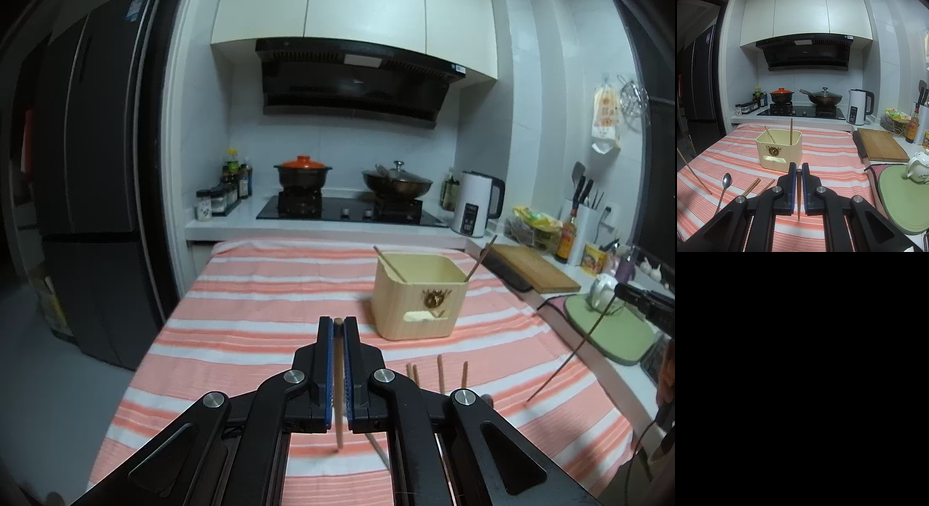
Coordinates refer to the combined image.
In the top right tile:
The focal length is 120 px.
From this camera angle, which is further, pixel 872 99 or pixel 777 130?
pixel 872 99

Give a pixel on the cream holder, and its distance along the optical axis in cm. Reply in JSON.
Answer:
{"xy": [778, 149], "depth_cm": 40.0}

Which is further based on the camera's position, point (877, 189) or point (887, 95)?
point (887, 95)

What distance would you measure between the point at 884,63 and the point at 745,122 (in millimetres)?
1236

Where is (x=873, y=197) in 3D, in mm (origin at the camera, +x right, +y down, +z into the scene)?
(229, 223, 281)

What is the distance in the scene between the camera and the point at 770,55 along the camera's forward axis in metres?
1.081

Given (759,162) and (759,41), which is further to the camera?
(759,41)

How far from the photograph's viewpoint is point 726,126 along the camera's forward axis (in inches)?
36.45

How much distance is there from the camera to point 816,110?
3.459 ft

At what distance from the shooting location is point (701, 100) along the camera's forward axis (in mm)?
911

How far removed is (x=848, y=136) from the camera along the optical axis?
72.0 cm

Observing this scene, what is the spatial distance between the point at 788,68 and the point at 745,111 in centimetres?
69.7

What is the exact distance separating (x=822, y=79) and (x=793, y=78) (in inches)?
13.25

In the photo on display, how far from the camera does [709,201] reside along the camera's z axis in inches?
9.59

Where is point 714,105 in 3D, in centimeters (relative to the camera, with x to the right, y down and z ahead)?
(-80.9, -20.5, 86.7)

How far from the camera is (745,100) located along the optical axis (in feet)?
3.841

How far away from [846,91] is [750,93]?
1087mm

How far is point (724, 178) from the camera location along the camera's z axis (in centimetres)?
34.0
